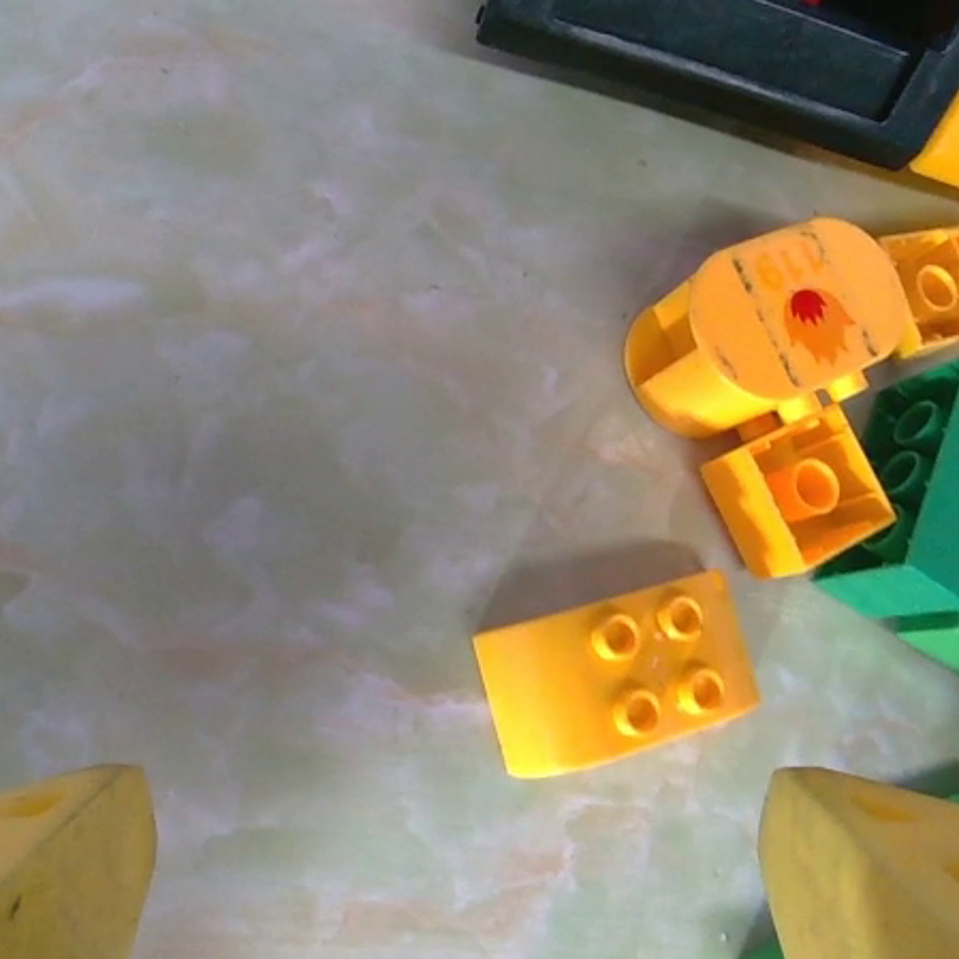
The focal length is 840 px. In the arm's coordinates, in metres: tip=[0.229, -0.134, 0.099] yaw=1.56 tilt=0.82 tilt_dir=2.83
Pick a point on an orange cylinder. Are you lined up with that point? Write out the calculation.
Orange cylinder: pixel (767, 325)
Where the gripper would land if lowered vertically: (329, 739)
Offset right in the image ≈ 0.090 m
Offset up in the image ≈ 0.092 m
Image right, in the arm's axes = (cos(yaw), sin(yaw)) = (cos(1.56), sin(1.56)) = (0.011, 1.000)
Image up, in the arm's axes = (-sin(yaw), cos(yaw)) = (-1.000, 0.011)
Move = offset right × image right + offset up × image up = 0.090 × (0.011, 1.000) + 0.092 × (-1.000, 0.011) = (-0.091, 0.091) m
Target = tip + move = (0.229, -0.134) + (-0.091, 0.091) = (0.138, -0.043) m
Length of the move = √((-0.091)² + 0.091²) = 0.129 m
Lined up (within 0.02 m)? 0.129 ≥ 0.02, so no
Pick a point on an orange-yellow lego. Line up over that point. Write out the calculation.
Orange-yellow lego: pixel (618, 671)
Where the gripper would land if lowered vertically: (329, 739)
Offset right in the image ≈ 0.057 m
Offset up in the image ≈ 0.015 m
Image right, in the arm's axes = (cos(yaw), sin(yaw)) = (cos(1.56), sin(1.56)) = (0.011, 1.000)
Image up, in the arm's axes = (-sin(yaw), cos(yaw)) = (-1.000, 0.011)
Move = offset right × image right + offset up × image up = 0.057 × (0.011, 1.000) + 0.015 × (-1.000, 0.011) = (-0.014, 0.057) m
Target = tip + move = (0.229, -0.134) + (-0.014, 0.057) = (0.215, -0.077) m
Length of the move = √((-0.014)² + 0.057²) = 0.059 m
Lined up to begin with (within 0.02 m)? 0.059 ≥ 0.02, so no
